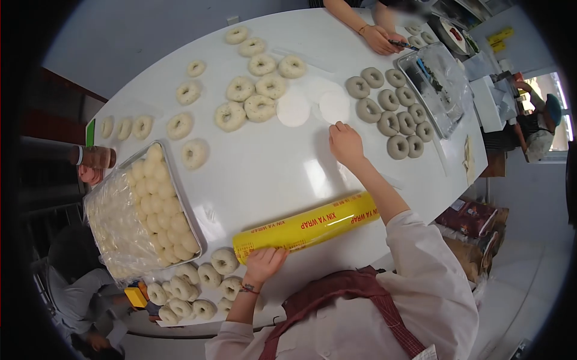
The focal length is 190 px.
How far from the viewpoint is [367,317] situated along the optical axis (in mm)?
189

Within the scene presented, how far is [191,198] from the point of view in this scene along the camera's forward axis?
49.2cm

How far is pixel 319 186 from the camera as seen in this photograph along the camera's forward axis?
0.539 metres

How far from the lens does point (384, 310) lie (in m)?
0.191

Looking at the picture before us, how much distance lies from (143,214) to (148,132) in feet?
0.882

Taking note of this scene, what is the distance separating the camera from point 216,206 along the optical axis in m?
0.506

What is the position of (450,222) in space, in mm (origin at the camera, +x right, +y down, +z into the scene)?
(1505, 401, 1344)

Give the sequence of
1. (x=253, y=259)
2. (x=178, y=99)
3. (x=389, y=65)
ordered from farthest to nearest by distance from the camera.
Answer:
(x=389, y=65), (x=178, y=99), (x=253, y=259)

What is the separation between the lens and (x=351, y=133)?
1.453ft

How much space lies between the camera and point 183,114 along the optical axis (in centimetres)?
46.6

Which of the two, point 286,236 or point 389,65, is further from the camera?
point 389,65

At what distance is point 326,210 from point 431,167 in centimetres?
50.4

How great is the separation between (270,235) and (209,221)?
0.210m

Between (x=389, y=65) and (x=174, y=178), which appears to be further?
(x=389, y=65)

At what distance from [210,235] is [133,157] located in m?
0.381

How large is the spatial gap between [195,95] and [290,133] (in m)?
0.327

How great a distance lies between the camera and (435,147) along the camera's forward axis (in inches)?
23.82

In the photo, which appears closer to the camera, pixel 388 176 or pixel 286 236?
pixel 286 236

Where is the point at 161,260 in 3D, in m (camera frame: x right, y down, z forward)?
(-0.457, 0.259, 0.447)

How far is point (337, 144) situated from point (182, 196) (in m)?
0.468

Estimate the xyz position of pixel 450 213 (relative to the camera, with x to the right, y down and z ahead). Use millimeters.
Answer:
(1510, 304, 1358)

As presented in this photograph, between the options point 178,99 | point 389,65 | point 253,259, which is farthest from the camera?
point 389,65

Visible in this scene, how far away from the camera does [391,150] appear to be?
22.45 inches
